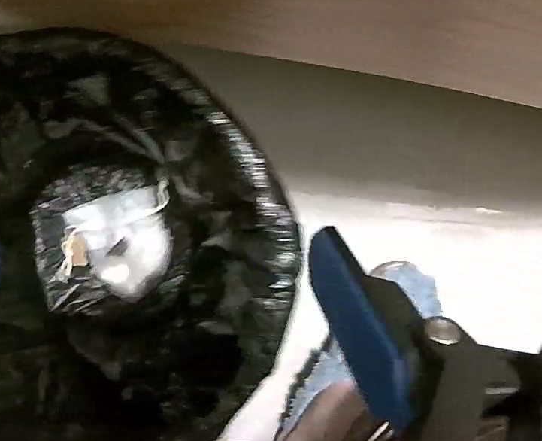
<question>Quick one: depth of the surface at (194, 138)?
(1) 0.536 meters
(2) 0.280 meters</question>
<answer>2</answer>
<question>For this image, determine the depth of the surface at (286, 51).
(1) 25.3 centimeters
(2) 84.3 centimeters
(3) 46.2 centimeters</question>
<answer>1</answer>
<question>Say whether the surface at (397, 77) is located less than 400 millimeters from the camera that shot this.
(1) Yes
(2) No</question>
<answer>1</answer>
